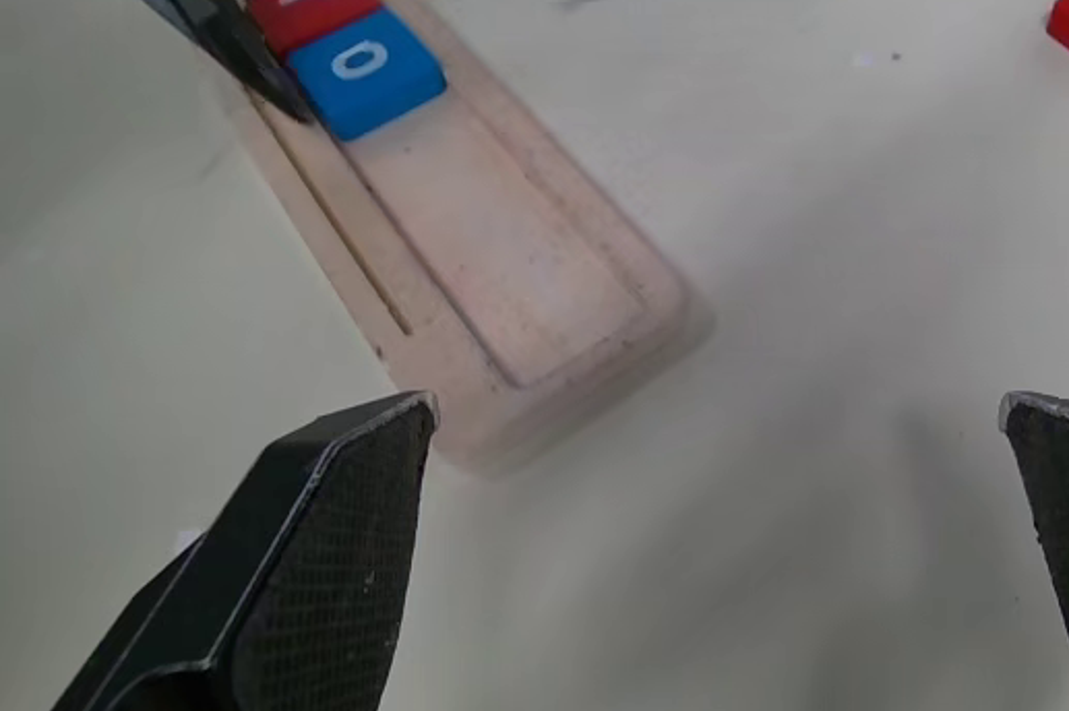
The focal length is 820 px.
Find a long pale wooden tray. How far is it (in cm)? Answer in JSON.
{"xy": [503, 292], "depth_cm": 17.4}
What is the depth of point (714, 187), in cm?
18.2
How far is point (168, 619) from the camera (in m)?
0.06
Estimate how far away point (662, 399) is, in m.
0.16
